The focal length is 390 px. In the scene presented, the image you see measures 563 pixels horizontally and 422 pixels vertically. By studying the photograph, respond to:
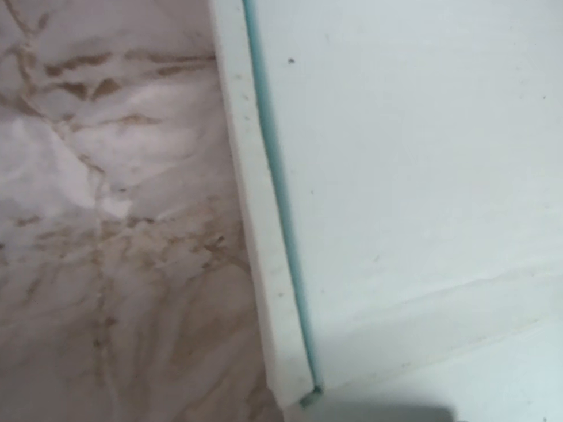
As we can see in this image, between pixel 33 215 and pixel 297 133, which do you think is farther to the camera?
pixel 33 215

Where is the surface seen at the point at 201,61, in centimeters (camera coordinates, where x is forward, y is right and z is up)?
(13.6, -2.3, 4.4)

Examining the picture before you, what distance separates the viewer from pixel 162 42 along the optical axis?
0.135m

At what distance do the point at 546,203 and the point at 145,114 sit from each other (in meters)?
0.122

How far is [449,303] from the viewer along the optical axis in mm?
90

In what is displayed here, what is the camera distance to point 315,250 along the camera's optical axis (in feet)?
0.290

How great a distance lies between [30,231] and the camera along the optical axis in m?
0.117

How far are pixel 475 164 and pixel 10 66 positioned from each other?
0.129m

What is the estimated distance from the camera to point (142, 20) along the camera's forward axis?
0.445 feet

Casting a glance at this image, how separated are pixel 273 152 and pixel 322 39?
3.2cm

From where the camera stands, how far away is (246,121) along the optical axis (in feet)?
0.310

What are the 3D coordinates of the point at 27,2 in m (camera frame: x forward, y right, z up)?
(0.131, -0.067, 0.054)

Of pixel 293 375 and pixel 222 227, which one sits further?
pixel 222 227

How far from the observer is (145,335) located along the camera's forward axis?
11.5 cm

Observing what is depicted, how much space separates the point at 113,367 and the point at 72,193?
0.147ft

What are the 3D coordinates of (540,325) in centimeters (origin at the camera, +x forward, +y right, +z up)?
(9.3, 7.1, -3.0)

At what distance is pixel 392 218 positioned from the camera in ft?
0.304

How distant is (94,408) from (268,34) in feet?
0.319

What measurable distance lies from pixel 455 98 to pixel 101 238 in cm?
10.4

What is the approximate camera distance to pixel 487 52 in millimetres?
111

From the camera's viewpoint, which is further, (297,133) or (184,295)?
(184,295)
